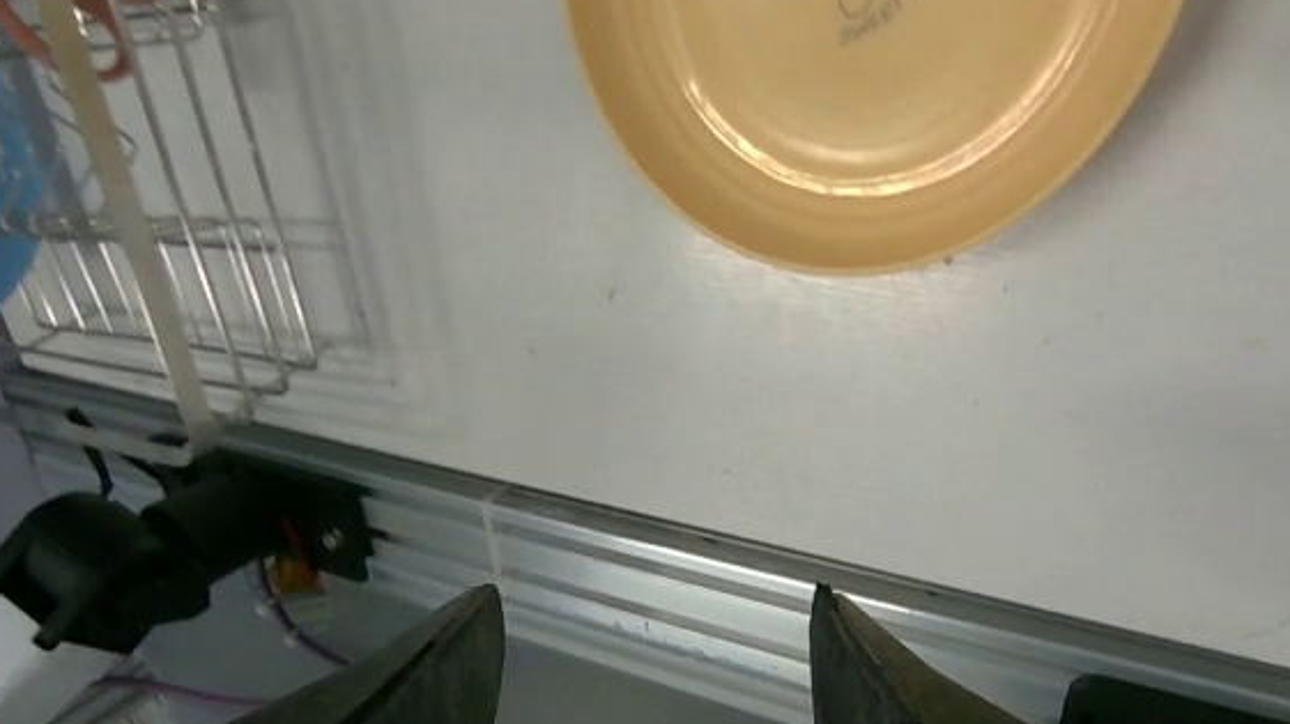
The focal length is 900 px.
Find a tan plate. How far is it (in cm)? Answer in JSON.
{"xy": [842, 109], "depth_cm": 31.0}
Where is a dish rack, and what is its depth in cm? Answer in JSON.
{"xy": [164, 288], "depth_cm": 37.9}
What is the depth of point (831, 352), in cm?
35.8
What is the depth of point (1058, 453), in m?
0.332
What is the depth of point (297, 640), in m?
0.661
